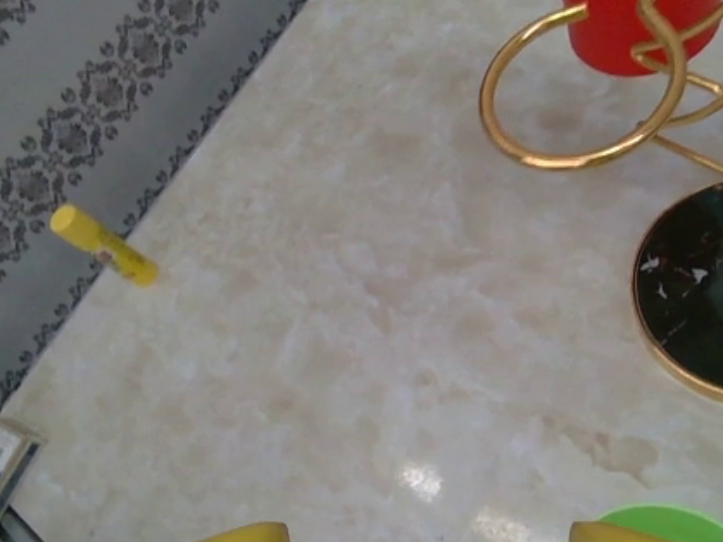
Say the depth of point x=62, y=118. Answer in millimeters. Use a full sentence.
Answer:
The estimated depth of point x=62, y=118 from the camera is 690 millimetres.
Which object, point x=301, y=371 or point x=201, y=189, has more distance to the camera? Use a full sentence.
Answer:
Given point x=301, y=371 and point x=201, y=189, the farther one from the lens is point x=201, y=189.
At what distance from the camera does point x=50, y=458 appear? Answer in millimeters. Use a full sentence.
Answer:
The depth of point x=50, y=458 is 604 millimetres.
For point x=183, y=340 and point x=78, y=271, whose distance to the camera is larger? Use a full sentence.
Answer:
Comparing point x=183, y=340 with point x=78, y=271, the object at greater depth is point x=78, y=271.
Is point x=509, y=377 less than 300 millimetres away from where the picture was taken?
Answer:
no
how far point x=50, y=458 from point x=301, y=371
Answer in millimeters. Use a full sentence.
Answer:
Point x=50, y=458 and point x=301, y=371 sit about 246 millimetres from each other.
